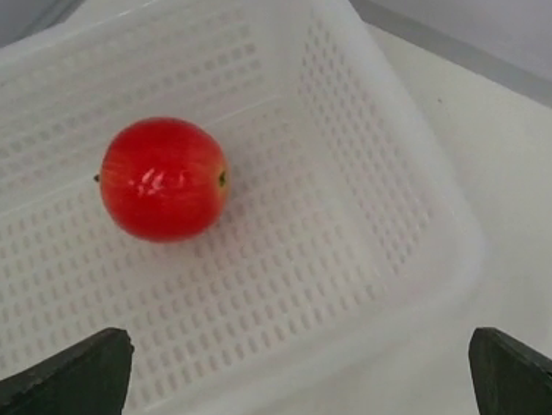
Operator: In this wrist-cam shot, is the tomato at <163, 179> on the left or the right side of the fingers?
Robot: left
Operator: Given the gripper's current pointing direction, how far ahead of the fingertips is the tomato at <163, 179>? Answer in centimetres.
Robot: ~17.6 cm
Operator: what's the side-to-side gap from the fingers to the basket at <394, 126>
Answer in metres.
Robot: right by 0.049 m
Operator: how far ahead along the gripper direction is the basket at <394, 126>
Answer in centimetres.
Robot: ~17.9 cm
